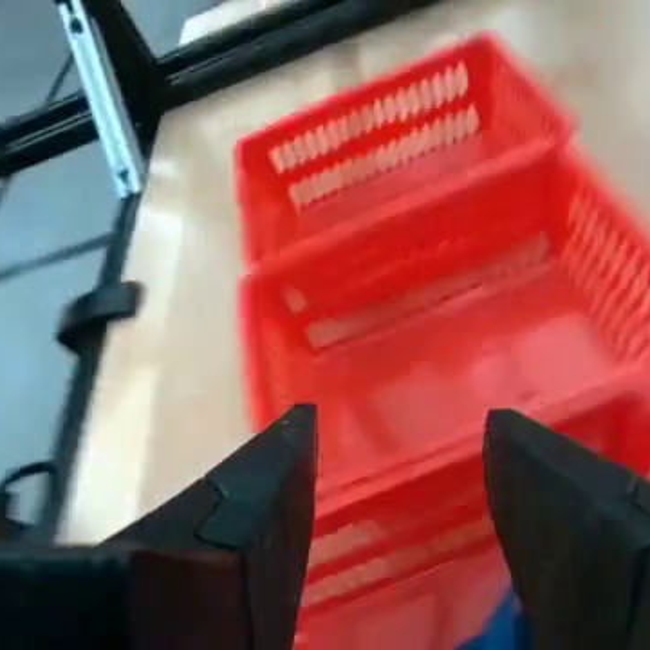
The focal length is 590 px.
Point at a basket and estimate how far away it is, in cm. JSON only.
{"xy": [432, 120], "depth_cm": 33.1}
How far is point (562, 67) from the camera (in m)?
0.358
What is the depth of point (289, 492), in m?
0.078
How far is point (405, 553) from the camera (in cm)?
20.5
